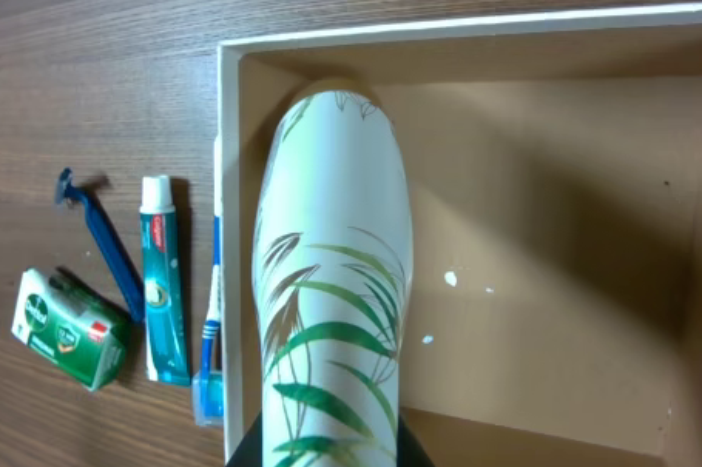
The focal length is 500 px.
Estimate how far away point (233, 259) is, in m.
0.202
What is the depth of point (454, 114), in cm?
25.7
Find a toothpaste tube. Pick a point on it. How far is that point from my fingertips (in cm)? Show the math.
Where the fingertips would meet: at (340, 417), depth ≈ 9.5 cm
Toothpaste tube: at (159, 236), depth ≈ 31.7 cm
Ahead = object depth - fingertip depth = 31.7 - 9.5 = 22.2 cm
Right of the fingertips ≈ -11.5 cm
Down from the fingertips ≈ -3.3 cm
Total distance = sqrt(ahead^2 + right^2 + down^2) = sqrt(22.2^2 + (-11.5)^2 + (-3.3)^2) = 25.2 cm
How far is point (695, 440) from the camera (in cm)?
20.5
